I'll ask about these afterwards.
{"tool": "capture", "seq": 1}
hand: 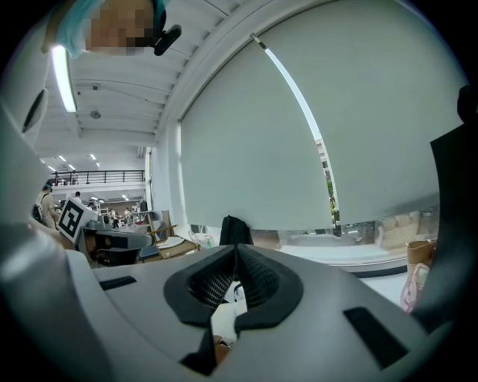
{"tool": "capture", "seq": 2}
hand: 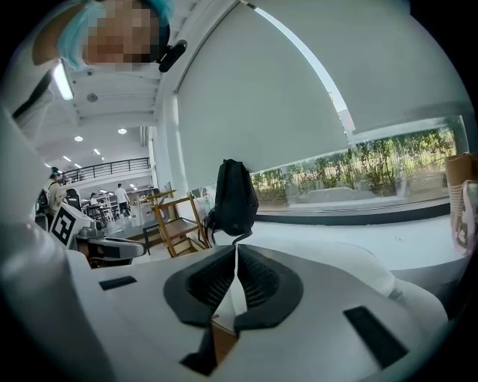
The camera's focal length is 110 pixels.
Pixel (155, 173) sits 508.7 cm from the camera.
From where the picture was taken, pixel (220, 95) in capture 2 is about 75.6 cm away.
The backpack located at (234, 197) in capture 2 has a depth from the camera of 68.1 cm.
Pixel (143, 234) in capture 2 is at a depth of 121.4 cm.
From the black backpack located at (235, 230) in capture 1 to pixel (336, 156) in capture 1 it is 78.2 cm.
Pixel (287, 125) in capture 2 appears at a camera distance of 49.2 cm.
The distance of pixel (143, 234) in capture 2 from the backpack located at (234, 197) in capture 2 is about 153.0 cm.
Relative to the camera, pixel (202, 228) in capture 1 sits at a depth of 128.3 cm.
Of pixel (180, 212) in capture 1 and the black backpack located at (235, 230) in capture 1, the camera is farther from pixel (180, 212) in capture 1.
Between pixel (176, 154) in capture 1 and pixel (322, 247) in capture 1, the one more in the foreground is pixel (322, 247) in capture 1.
